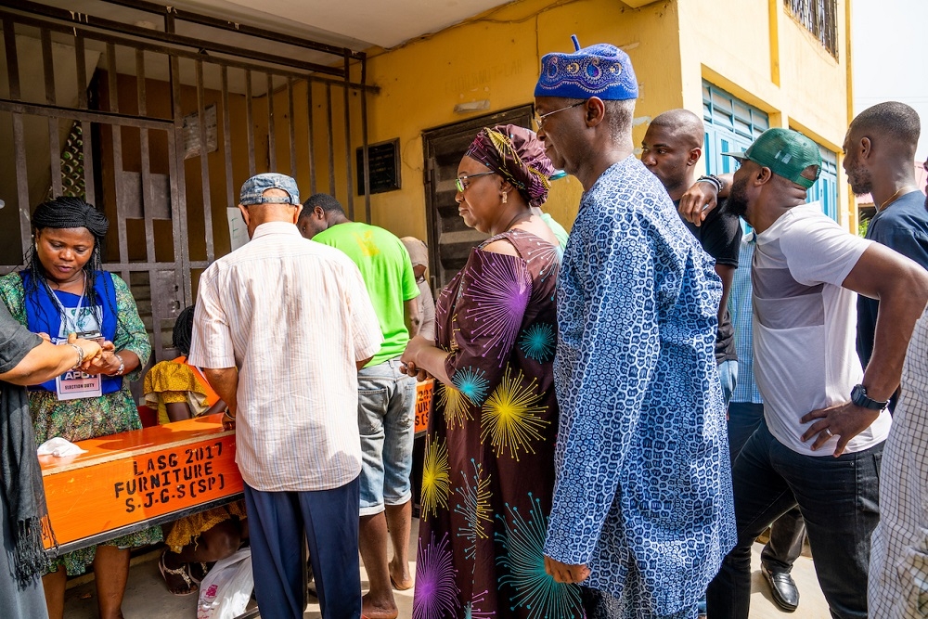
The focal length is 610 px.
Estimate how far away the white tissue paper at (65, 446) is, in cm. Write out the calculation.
Endpoints: (38, 447), (87, 451)
Real size ≈ 19.7 cm
Size in the image = √((87 - 38)² + (451 - 447)²) = 49 px
Distance = focal length × real size / size in the image = 610 × 19.7 / 49 = 245.2 cm
